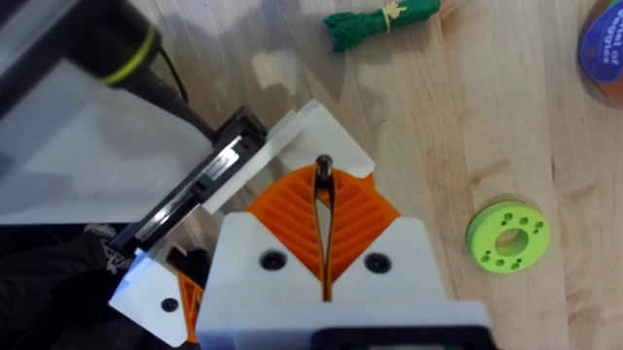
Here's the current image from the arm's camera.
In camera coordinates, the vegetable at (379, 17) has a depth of 32 cm.
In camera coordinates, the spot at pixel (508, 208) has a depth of 39 cm.
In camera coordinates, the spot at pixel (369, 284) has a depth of 11 cm.
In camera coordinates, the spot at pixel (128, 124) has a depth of 13 cm.
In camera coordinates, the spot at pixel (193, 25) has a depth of 34 cm.
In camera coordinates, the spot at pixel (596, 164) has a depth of 39 cm.
